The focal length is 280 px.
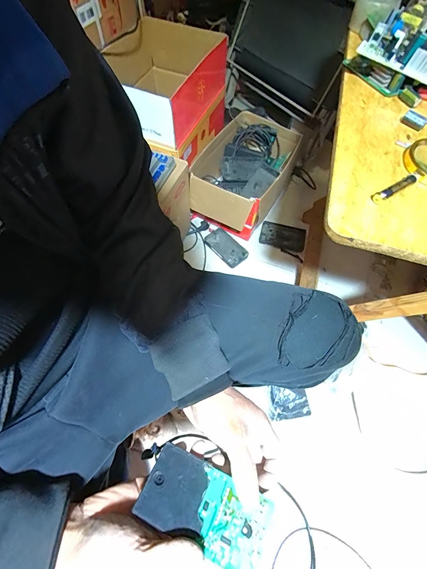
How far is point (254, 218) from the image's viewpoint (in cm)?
90.0

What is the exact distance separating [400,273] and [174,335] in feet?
3.21

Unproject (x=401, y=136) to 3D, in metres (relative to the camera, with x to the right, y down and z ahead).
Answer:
(0.291, -0.230, 0.440)

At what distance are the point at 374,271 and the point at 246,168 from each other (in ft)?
1.86

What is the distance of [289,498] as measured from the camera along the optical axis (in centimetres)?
65.6

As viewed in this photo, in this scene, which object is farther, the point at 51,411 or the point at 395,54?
the point at 395,54

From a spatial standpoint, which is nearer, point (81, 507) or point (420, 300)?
point (81, 507)

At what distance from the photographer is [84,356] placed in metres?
0.33

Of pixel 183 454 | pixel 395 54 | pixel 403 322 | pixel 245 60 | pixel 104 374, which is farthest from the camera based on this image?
pixel 245 60

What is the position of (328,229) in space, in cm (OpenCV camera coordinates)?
(14.4, -6.9, 35.7)

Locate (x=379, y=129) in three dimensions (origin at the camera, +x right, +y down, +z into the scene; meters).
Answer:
(0.264, -0.246, 0.450)

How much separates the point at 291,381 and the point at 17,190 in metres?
0.38

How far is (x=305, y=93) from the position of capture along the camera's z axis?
933mm

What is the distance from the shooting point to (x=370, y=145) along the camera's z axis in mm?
428

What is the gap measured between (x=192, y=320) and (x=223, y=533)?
20.6cm

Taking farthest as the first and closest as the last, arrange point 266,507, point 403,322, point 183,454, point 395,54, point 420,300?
point 403,322 → point 420,300 → point 395,54 → point 183,454 → point 266,507

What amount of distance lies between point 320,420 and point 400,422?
0.711 feet

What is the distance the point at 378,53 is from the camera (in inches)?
18.33

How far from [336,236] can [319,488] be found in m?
0.64

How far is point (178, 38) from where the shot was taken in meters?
0.89

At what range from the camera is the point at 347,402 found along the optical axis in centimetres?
75.8

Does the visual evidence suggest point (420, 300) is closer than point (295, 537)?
Yes

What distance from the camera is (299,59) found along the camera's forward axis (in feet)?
3.24
